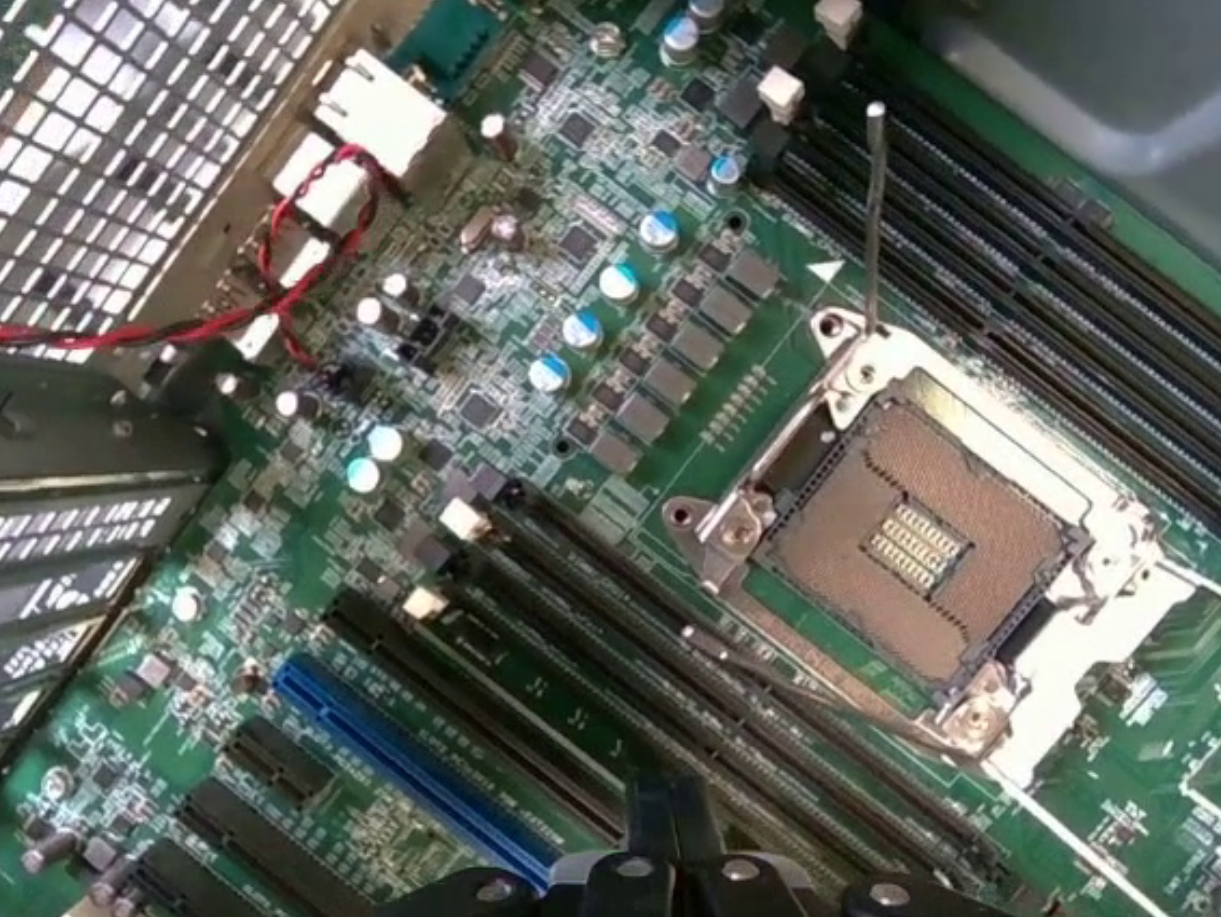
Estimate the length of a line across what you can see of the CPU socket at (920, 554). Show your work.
Physical size ~ 6.6 cm
Opposite edges: (857, 636), (1032, 414)
Size in pixels = sqrt((1032 - 857)**2 + (636 - 414)**2) = 283 px
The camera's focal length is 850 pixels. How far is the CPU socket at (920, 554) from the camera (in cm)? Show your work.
Distance = focal length * physical size / size in pixels = 850 * 6.6 / 283 = 19.8 cm
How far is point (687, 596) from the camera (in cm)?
20.5
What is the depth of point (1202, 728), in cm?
19.8
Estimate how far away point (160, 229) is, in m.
0.165
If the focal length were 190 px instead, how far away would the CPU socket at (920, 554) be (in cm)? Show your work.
Distance = focal length * physical size / size in pixels = 190 * 6.6 / 283 = 4.4 cm
